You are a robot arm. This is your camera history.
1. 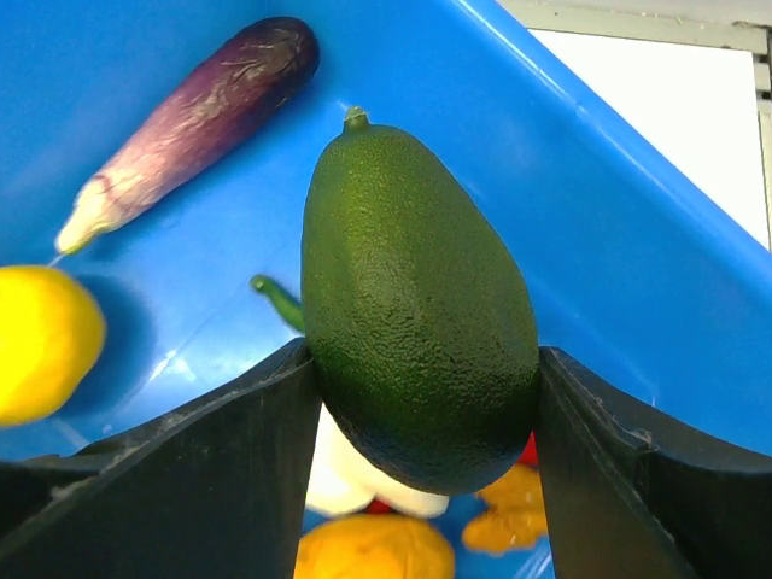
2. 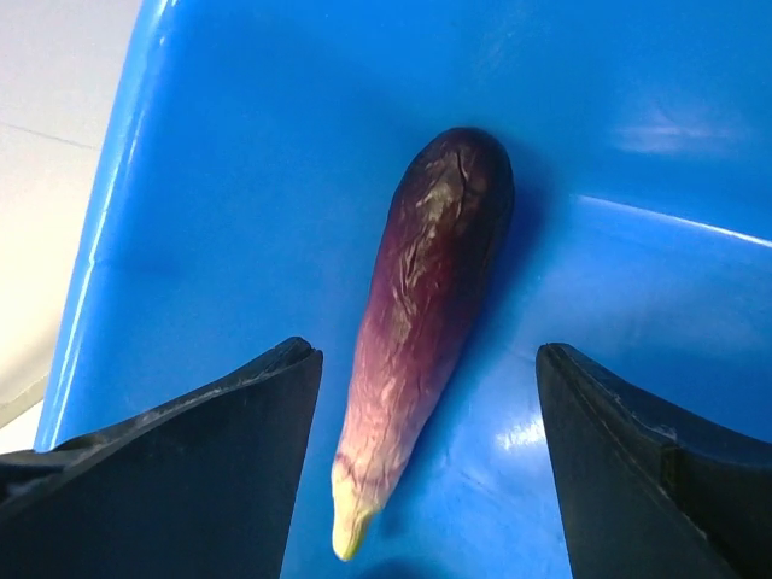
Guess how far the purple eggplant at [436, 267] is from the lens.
17 centimeters
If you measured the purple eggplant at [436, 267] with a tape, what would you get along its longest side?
17 centimeters
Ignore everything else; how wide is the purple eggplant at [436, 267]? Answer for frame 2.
4 centimeters
